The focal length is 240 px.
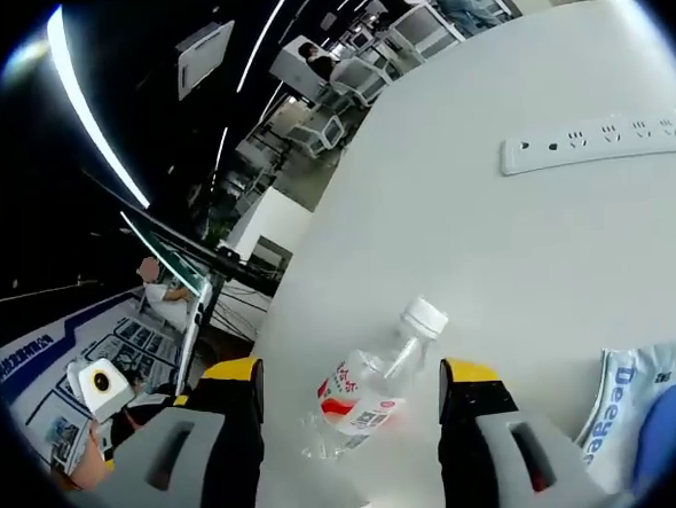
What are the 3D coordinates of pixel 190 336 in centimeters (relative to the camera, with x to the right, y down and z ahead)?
(-29.5, 16.4, 39.8)

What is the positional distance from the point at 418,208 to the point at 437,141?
0.126 metres

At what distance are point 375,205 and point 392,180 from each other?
4.9 cm

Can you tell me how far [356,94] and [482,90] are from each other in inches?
104.38

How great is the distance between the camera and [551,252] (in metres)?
0.124

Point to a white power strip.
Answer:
(597, 140)

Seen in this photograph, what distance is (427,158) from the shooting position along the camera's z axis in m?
0.309

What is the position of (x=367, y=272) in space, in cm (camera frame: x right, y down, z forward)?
(3.6, 2.3, 29.9)

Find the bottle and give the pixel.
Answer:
(367, 392)

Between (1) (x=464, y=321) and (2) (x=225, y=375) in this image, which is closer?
(2) (x=225, y=375)

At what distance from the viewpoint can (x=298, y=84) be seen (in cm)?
402.2

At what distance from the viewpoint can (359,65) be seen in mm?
2005

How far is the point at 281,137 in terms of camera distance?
15.272 ft

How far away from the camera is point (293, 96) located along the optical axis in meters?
4.411

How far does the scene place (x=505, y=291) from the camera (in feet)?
0.477

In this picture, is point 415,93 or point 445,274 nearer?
point 445,274

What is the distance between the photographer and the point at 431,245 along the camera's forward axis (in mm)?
233

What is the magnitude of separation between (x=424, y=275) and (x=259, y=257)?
6.466 feet
